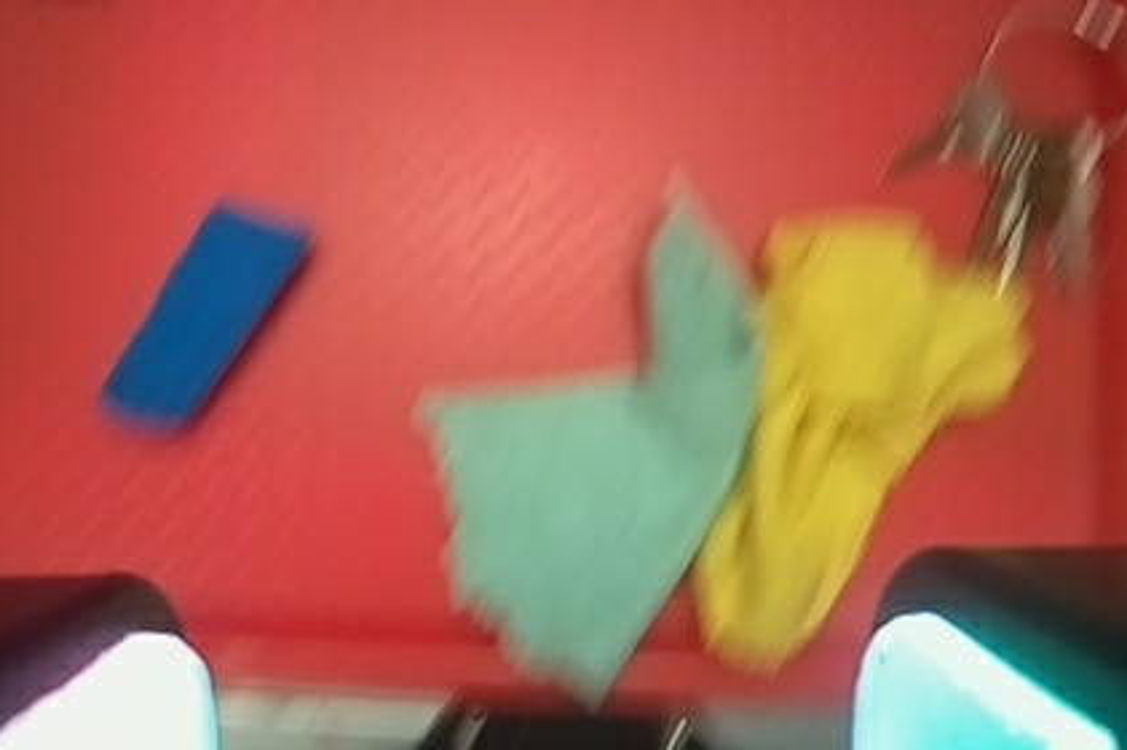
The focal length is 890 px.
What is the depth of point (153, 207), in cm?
26.7
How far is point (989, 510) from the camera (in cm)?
27.0
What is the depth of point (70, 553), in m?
0.255
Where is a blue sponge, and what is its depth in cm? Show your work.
Location: (239, 261)
Edges: (133, 422), (265, 223)
Size in pixels = √((265 - 133)² + (422 - 223)²) = 239 px
True size ≈ 6.7 cm
Distance from the camera = focal length × true size / size in pixels = 890 × 6.7 / 239 = 24.9 cm
